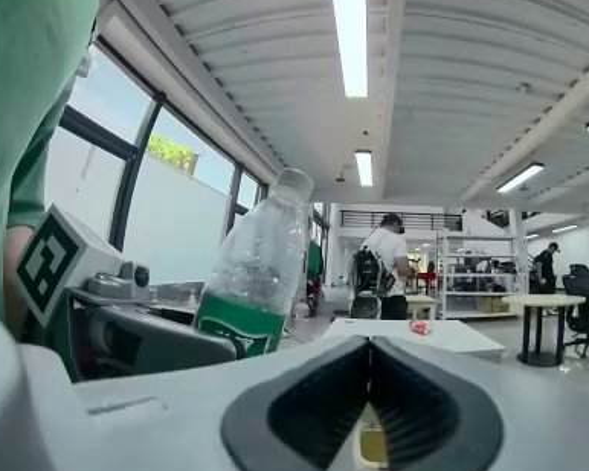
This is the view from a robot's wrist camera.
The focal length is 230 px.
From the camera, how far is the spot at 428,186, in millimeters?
That's 4072 millimeters.
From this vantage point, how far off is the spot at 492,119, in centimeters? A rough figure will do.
178 centimeters, roughly.
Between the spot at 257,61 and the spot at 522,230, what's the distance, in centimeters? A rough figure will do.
Just about 543 centimeters.
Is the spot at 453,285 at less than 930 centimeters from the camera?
Yes.
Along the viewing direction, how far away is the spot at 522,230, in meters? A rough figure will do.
Looks like 3.17 meters.
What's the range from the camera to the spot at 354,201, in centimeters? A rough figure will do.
Depth: 466 centimeters.
